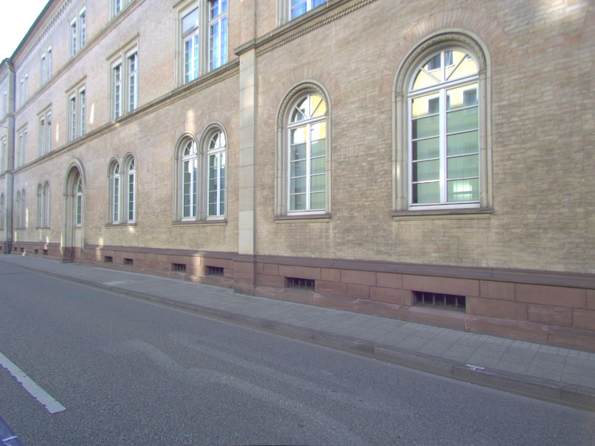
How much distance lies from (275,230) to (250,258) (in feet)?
3.11

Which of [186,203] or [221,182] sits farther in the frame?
[186,203]

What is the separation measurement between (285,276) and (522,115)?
5.04 metres

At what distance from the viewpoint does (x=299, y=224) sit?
26.1ft

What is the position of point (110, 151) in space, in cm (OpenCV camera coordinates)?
(-787, -294, 1513)

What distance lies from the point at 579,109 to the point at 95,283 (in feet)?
39.5

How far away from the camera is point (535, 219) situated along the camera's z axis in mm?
5279

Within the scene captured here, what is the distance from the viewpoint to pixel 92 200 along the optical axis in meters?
16.2

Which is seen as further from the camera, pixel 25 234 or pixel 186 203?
pixel 25 234

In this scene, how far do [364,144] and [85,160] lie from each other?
15.2 meters

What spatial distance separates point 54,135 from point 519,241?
900 inches

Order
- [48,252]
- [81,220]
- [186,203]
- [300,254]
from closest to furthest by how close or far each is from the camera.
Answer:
[300,254] < [186,203] < [81,220] < [48,252]

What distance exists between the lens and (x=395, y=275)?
6.42 metres

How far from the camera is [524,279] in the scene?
17.2 ft

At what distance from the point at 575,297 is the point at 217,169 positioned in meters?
8.55

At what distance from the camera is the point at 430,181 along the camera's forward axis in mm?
6496

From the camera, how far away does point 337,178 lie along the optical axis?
7.34m

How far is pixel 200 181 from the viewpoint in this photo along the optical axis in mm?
10868

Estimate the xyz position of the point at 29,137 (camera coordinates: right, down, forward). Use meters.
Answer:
(-17.97, -5.58, 23.76)

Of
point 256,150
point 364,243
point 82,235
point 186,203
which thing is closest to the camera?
point 364,243

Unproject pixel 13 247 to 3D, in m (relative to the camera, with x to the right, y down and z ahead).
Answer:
(-20.35, 1.74, 25.39)

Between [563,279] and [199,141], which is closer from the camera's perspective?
[563,279]

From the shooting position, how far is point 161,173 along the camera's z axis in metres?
12.4
